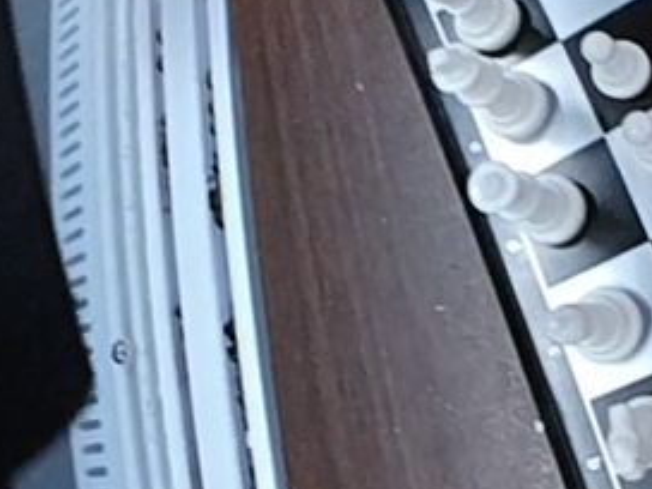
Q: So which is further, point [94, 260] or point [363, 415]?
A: point [94, 260]
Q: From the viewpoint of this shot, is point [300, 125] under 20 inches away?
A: yes
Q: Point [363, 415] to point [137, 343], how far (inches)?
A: 4.7 inches
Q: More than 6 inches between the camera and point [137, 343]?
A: yes
